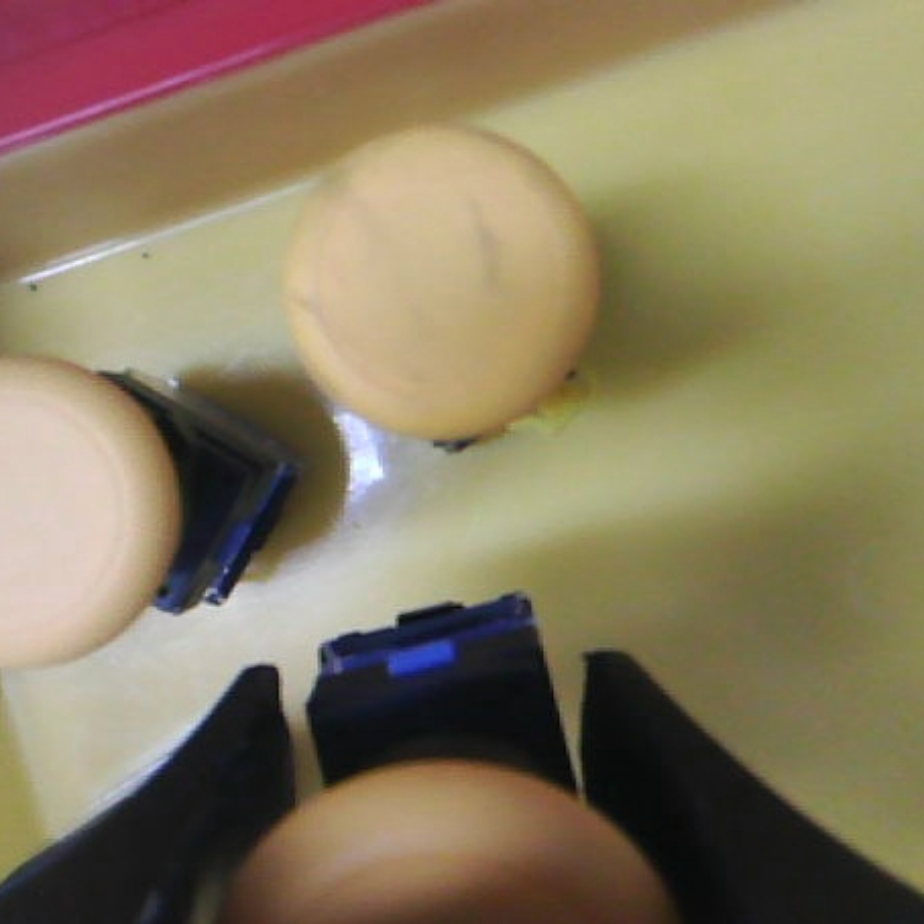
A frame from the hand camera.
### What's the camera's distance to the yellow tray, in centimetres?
The yellow tray has a depth from the camera of 18.9 cm.

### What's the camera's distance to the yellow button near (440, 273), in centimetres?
The yellow button near (440, 273) has a depth from the camera of 12.0 cm.

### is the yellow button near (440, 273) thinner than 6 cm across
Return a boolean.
true

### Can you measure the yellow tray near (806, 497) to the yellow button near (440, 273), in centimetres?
The Euclidean distance from the yellow tray near (806, 497) to the yellow button near (440, 273) measures 10.3 cm.

